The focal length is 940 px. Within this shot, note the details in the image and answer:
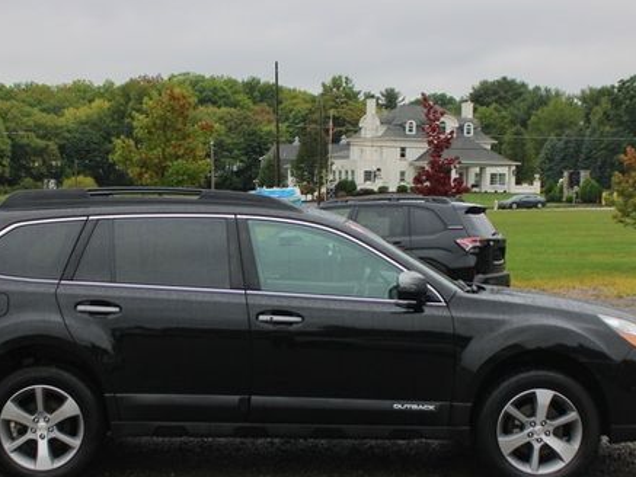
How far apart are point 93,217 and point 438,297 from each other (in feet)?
7.02

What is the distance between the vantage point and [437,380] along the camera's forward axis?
546 cm

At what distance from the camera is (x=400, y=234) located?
1329 cm

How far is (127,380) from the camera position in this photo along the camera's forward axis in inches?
212

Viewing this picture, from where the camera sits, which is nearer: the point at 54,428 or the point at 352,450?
the point at 54,428

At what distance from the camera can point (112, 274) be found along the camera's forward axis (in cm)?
559

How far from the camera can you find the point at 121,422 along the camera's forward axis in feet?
17.7

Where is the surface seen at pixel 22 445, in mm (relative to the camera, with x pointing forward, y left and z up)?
(5391, 1713, -1202)

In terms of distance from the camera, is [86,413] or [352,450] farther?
[352,450]

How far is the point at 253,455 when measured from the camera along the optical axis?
6194mm

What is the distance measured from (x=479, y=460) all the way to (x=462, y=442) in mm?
140

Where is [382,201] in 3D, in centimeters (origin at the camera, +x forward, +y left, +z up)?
(1377, -93, 54)

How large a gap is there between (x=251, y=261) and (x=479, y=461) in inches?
70.7

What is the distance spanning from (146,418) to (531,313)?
2335mm

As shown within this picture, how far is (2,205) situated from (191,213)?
3.93ft

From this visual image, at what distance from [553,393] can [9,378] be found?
3.14m

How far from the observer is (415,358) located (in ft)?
17.9

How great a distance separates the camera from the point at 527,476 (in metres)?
5.43

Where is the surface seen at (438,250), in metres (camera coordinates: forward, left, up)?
(13.06, -1.66, -0.17)

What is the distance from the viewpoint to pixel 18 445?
5.38 meters
